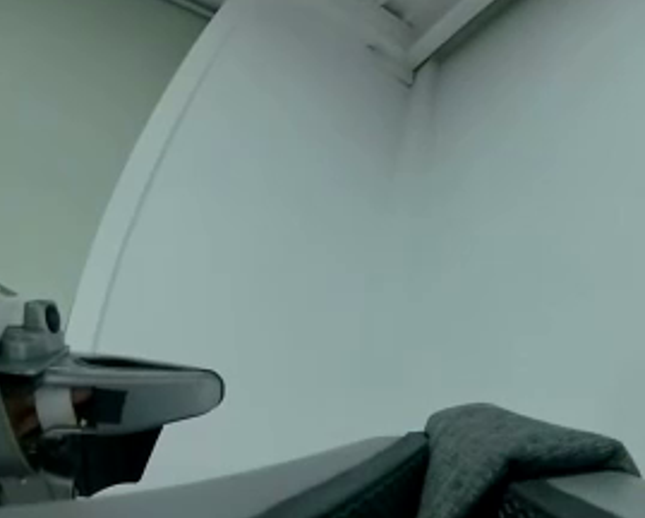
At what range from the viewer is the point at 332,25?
160.1 centimetres

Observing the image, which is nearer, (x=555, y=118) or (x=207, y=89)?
(x=555, y=118)

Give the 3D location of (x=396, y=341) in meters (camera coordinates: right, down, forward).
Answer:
(0.254, 0.295, 1.254)

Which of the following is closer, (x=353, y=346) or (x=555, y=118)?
(x=555, y=118)

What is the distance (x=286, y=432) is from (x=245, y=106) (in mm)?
1197

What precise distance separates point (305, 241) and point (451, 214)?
0.545 m

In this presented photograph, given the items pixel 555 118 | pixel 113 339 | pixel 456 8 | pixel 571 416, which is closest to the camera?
pixel 571 416

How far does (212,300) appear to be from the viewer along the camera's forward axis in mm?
1244

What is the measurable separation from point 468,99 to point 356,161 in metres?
0.533

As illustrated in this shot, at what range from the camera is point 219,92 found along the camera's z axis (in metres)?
1.371

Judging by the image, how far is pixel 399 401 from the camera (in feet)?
3.738

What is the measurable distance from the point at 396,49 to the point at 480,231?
113.3 cm

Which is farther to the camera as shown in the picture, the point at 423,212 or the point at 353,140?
the point at 353,140

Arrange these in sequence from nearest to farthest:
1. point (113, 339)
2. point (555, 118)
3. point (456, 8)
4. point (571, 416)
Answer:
point (571, 416) < point (555, 118) < point (113, 339) < point (456, 8)

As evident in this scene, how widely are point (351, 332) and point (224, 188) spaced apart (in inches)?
27.30

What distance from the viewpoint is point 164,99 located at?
1.298 meters

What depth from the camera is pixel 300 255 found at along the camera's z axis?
1.368 meters

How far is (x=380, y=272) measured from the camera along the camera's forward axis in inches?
57.49

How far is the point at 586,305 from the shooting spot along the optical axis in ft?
2.028

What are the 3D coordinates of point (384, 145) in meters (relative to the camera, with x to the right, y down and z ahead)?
(0.261, -0.513, 1.583)

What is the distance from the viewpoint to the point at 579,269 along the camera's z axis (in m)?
0.658

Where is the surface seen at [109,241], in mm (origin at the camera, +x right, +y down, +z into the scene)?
(-689, -58, 1174)

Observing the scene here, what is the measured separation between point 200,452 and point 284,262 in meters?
0.692
